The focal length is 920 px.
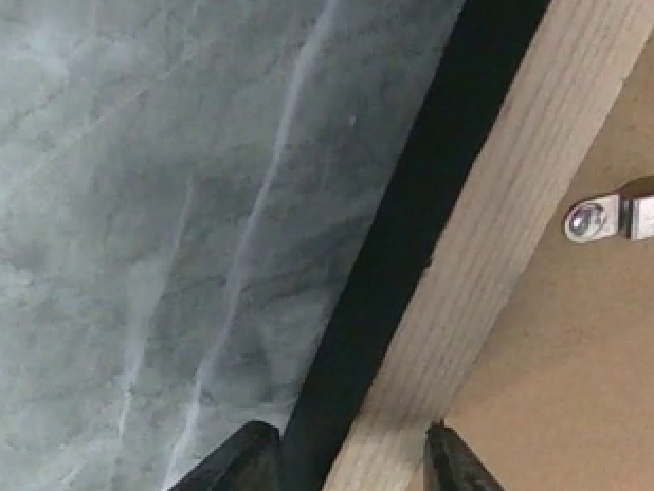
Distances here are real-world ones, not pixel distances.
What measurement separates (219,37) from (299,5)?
11mm

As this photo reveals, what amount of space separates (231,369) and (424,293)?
0.134 feet

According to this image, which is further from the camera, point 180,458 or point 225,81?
point 180,458

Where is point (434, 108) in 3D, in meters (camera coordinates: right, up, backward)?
(0.015, 0.019, -0.129)

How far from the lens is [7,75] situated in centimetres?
11.8

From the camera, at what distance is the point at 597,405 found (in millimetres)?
163

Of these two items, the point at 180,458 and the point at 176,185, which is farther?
the point at 180,458

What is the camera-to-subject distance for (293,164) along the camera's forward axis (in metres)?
0.134

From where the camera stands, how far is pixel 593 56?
11.2 centimetres

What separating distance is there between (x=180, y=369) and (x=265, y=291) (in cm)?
2.0

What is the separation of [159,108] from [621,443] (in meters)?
0.107

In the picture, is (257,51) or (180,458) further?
(180,458)

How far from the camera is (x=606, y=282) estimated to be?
0.483 feet

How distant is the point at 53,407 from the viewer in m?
0.147

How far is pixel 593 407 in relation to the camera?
16.4 centimetres

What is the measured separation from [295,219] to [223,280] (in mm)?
15

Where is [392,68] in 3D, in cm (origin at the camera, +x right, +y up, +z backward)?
(0.9, 2.4, -12.9)

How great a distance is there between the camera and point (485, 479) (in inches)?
4.37

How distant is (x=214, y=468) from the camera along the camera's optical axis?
0.116 meters

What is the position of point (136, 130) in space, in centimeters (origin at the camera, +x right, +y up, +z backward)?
(-2.5, 1.5, -12.5)
